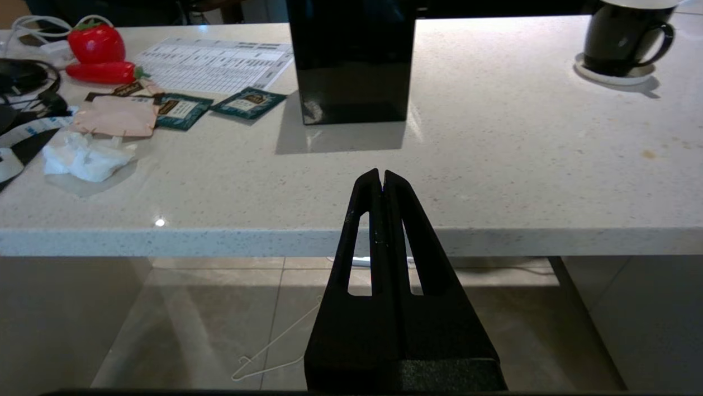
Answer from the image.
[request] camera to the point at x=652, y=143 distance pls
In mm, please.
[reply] 395 millimeters
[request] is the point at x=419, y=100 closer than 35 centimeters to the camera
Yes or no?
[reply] no
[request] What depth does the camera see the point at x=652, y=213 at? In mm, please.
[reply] 320 millimeters
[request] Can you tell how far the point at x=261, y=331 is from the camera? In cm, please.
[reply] 114.5 centimeters
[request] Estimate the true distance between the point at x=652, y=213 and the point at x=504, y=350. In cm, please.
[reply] 93.1 centimeters
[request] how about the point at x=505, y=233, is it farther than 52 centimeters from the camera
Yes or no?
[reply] no
